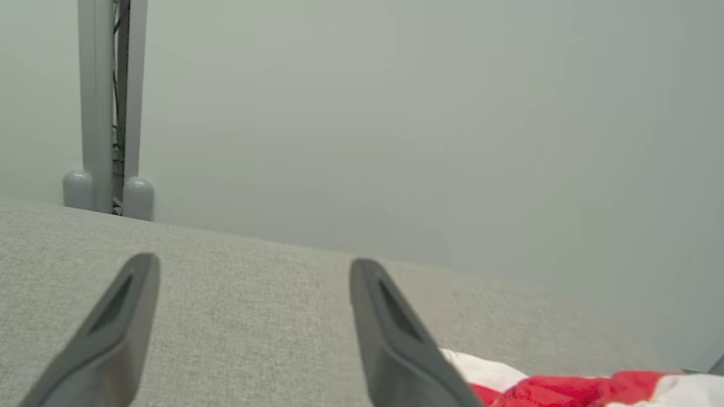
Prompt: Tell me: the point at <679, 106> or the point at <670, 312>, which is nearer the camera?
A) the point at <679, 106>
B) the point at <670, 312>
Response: A

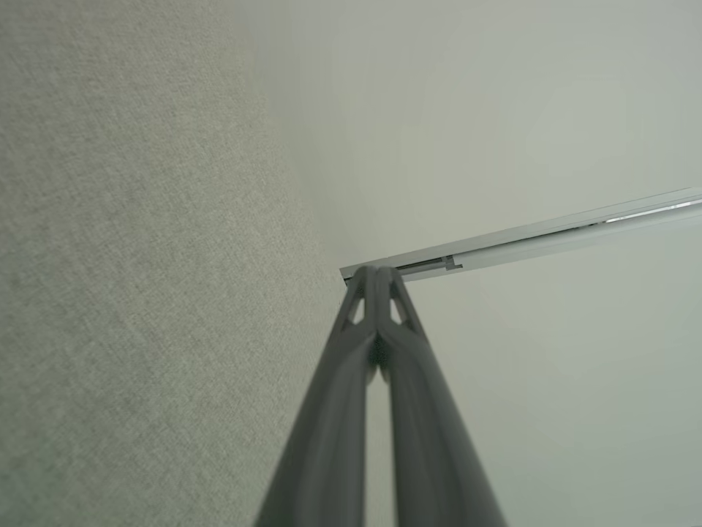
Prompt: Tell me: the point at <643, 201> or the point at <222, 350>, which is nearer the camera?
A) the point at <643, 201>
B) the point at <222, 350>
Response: B

